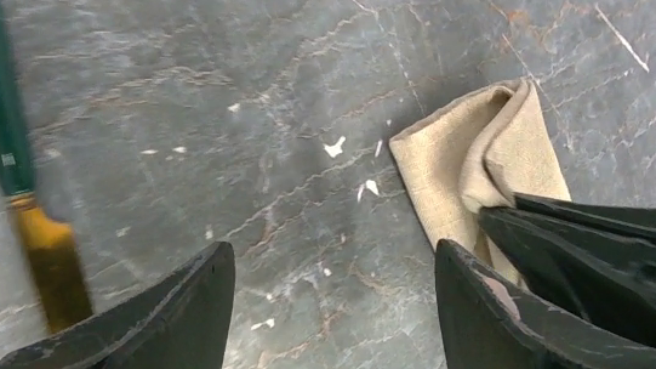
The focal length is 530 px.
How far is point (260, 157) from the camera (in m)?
0.204
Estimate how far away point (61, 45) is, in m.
0.168
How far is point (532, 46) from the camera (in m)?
0.290
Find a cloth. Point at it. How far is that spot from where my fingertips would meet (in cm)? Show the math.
Where the fingertips would meet: pixel (332, 254), depth ~ 14.9 cm
Cloth: pixel (475, 153), depth ~ 21.0 cm
Forward = object depth - fingertip depth = 21.0 - 14.9 = 6.1 cm
Right of the fingertips ~ 5.6 cm
Down from the fingertips ~ -3.3 cm
Distance = sqrt(forward**2 + right**2 + down**2) = sqrt(6.1**2 + 5.6**2 + (-3.3)**2) = 8.9 cm
